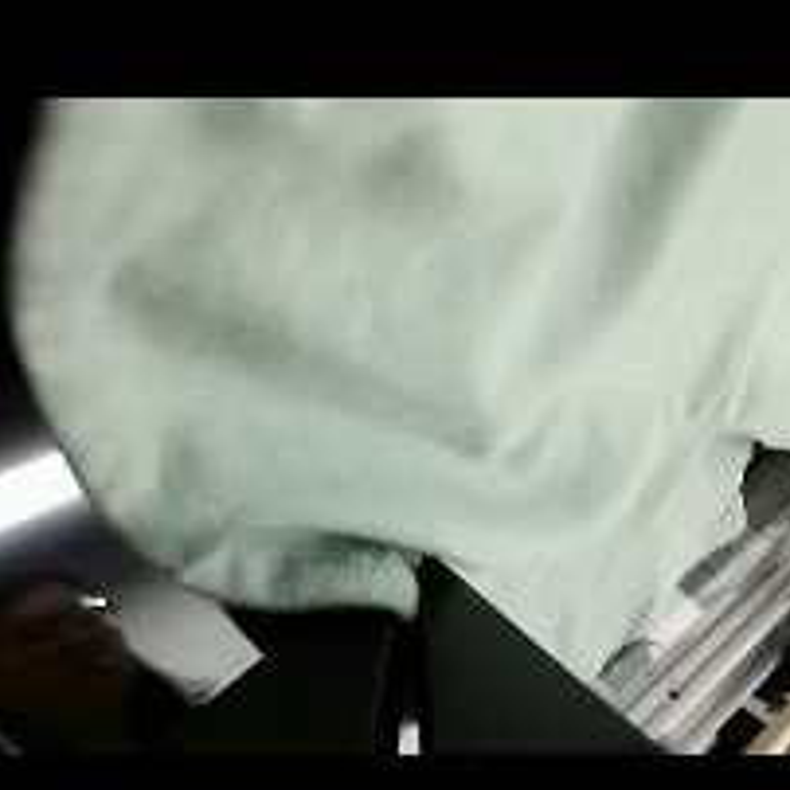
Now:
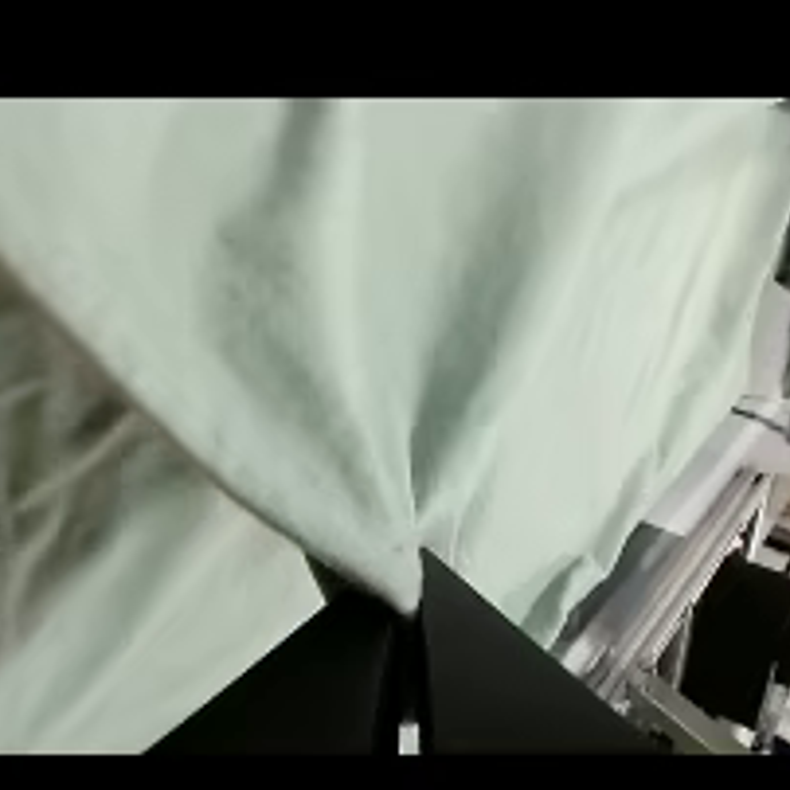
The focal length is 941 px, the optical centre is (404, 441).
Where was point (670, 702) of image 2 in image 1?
out of view
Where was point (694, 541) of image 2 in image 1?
out of view
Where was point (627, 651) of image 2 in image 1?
out of view
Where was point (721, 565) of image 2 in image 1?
out of view
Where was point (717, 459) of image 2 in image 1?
out of view
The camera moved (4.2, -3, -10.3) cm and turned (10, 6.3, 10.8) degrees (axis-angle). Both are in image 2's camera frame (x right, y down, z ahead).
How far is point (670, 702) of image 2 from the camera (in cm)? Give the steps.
Match in image 1: out of view, so can't triangulate
Depth ≈ 68.8 cm
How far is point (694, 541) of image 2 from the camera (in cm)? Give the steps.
Match in image 1: out of view, so can't triangulate
Depth ≈ 82.8 cm
